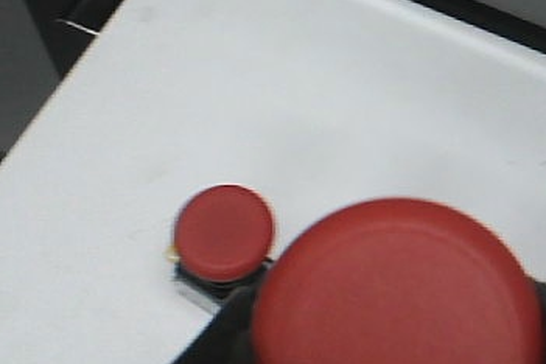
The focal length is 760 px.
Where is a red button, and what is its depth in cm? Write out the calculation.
Pixel: (397, 327)
Edges: (257, 357), (542, 357)
Span in pixels = 542 - 257 = 285 px
Real span ≈ 3.8 cm
Depth = focal length · real span / span in pixels = 760 · 3.8 / 285 = 10.1 cm
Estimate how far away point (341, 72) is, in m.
0.41
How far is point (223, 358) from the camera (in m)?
0.10
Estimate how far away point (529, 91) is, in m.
0.42
